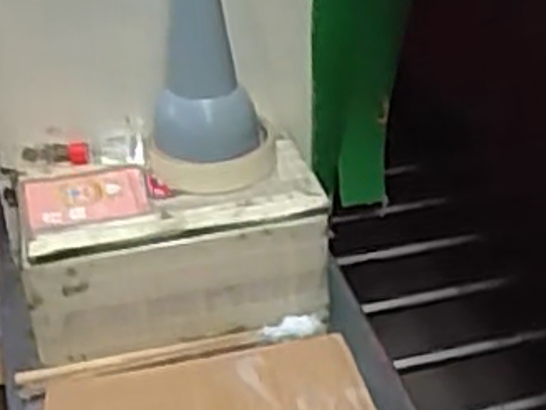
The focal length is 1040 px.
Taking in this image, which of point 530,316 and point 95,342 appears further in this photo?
point 530,316

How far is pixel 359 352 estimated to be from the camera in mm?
676

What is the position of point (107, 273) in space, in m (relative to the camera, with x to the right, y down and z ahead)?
(-0.101, 0.042, 0.639)

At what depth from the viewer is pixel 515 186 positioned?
97.7cm

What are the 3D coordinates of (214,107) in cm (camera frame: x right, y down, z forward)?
(-3.7, -6.2, 66.6)

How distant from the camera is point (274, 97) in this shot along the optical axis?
0.733 meters

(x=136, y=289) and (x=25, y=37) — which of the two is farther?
(x=25, y=37)

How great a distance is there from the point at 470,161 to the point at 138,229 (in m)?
0.404

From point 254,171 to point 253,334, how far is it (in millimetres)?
105

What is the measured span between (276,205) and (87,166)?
137 millimetres

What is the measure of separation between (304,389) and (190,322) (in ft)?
0.295

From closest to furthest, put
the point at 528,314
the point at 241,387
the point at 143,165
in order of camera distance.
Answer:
the point at 241,387 → the point at 143,165 → the point at 528,314

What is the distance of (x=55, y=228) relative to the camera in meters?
0.643

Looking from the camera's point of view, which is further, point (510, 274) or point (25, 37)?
point (510, 274)

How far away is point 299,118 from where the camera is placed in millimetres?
750

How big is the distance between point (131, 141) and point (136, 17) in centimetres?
8.9

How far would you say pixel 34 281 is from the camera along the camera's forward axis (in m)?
0.631

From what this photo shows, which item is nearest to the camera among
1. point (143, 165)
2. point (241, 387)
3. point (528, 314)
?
point (241, 387)

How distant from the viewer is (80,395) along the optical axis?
2.051 ft

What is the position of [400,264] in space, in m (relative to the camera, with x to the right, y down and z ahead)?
(0.104, 0.049, 0.846)

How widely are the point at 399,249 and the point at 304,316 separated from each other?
0.192 meters

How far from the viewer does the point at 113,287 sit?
0.643 meters

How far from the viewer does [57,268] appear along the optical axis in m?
0.626
